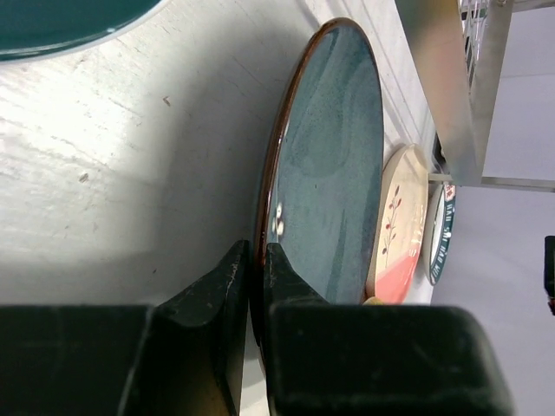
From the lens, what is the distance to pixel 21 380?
0.030m

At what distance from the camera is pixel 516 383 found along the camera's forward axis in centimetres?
68.3

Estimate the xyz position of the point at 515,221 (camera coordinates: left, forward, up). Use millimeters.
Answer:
(-531, 731, -22)

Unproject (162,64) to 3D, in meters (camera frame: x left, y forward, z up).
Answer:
(0.041, 0.128, 0.056)

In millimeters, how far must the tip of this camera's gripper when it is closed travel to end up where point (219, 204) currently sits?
32

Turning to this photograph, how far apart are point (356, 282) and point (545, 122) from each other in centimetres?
75.8

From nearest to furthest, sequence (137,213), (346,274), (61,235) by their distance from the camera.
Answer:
(61,235) < (137,213) < (346,274)

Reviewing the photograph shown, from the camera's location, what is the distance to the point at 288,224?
17.7cm

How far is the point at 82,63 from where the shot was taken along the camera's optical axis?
0.346 ft

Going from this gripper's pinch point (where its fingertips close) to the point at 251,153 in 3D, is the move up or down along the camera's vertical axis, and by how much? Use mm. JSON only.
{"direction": "up", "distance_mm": 47}

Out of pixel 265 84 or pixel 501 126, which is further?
pixel 501 126

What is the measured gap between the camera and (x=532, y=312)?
690 millimetres

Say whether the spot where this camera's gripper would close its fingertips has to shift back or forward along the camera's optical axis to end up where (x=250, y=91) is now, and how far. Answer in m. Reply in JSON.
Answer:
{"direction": "forward", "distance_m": 0.021}

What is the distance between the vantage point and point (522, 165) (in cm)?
74.5

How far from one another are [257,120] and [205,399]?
142 millimetres

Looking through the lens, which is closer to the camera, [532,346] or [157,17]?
[157,17]

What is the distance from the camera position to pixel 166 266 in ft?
0.473

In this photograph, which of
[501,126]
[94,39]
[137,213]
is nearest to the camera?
[94,39]

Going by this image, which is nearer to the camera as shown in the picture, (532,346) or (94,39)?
(94,39)

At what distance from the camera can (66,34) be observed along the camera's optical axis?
0.258 feet

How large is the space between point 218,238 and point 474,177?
0.369 metres

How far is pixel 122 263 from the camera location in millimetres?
127

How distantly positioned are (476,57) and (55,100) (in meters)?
0.522

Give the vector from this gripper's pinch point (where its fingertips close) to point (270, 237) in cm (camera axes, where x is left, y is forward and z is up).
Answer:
(-0.5, 0.7, 0.5)

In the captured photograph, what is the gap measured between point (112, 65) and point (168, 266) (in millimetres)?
80

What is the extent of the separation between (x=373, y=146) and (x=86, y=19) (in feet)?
0.655

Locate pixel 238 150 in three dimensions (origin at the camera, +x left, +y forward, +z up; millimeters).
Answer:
(16, 169, 30)
